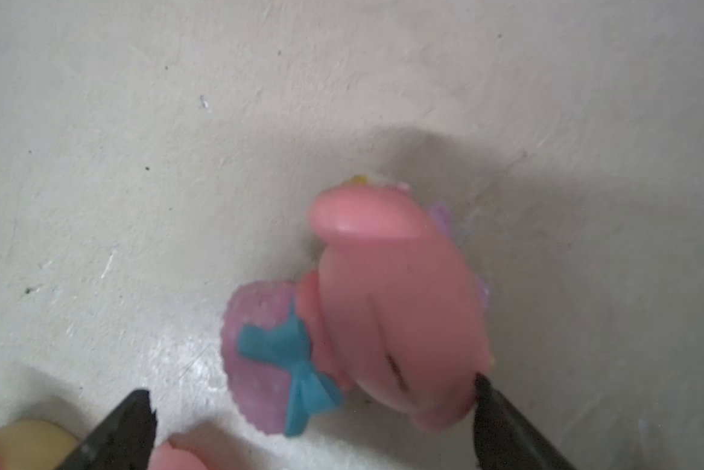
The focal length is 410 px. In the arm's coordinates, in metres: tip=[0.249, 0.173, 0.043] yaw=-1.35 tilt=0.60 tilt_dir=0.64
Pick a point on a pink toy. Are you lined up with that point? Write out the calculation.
Pink toy: at (378, 323)
Where the gripper would land if lowered straight down: (310, 416)
Offset right in the image ≈ 0.016 m
Offset up in the image ≈ 0.023 m
Image right, in the arm's axes = (cos(yaw), sin(yaw)) = (cos(-1.35), sin(-1.35)) = (0.219, -0.976)
Image up, in the arm's axes = (-sin(yaw), cos(yaw)) = (0.976, 0.219)
Move = offset right × image right + offset up × image up = 0.016 × (0.219, -0.976) + 0.023 × (0.976, 0.219) = (0.026, -0.011) m
New position = tip + move = (0.249, 0.173) + (0.026, -0.011) = (0.275, 0.162) m
Distance to move = √(0.026² + (-0.011)²) = 0.028 m
Lined up (within 0.02 m)? 0.028 ≥ 0.02, so no
